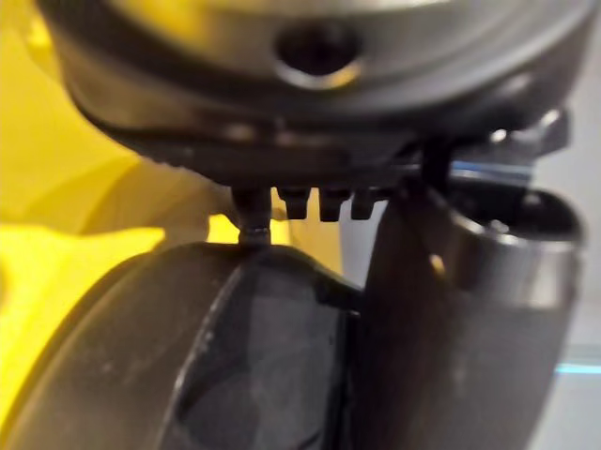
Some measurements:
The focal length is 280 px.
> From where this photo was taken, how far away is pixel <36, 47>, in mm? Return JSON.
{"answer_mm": 76}
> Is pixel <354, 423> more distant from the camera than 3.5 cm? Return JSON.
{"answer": true}
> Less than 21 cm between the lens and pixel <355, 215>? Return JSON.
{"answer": true}
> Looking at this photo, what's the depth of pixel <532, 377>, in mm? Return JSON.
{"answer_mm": 52}
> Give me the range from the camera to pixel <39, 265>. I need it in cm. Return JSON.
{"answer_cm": 8.1}
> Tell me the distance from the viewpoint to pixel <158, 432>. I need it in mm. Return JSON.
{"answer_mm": 60}
